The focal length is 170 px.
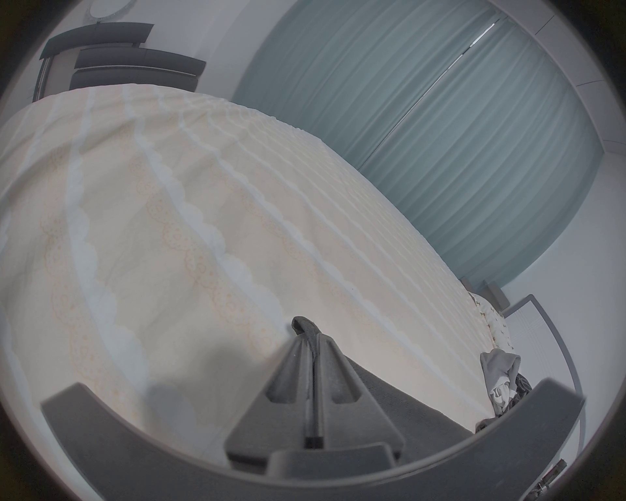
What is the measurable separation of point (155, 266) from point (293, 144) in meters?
0.489

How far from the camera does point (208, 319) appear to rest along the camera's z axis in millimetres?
77

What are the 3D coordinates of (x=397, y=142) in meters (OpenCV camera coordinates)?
(0.640, -0.797, 1.040)

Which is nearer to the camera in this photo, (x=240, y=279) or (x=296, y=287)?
(x=240, y=279)

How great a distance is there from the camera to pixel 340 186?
405 millimetres

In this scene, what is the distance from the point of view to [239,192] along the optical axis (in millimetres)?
158

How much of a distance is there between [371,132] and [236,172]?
4.358ft

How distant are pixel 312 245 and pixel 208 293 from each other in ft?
0.368

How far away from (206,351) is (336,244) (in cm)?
17.2

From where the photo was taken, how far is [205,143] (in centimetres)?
17.9

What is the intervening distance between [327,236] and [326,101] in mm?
1500

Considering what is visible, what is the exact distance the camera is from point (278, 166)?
0.261m

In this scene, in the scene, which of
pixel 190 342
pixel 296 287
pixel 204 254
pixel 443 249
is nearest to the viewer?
pixel 190 342

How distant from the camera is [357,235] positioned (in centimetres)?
26.6

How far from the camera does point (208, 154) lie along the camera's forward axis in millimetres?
167

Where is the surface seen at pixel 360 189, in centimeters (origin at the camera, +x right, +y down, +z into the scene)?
(17.7, -21.9, 57.5)

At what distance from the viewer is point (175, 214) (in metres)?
0.099

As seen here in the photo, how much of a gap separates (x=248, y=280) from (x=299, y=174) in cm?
24.1

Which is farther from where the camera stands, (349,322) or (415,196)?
(415,196)

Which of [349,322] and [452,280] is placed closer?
[349,322]

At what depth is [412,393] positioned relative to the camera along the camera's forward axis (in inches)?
4.64

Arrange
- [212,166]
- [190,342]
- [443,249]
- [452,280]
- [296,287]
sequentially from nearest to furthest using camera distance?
[190,342] < [296,287] < [212,166] < [452,280] < [443,249]

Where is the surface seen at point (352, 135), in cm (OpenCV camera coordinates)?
(32.2, -89.8, 115.2)
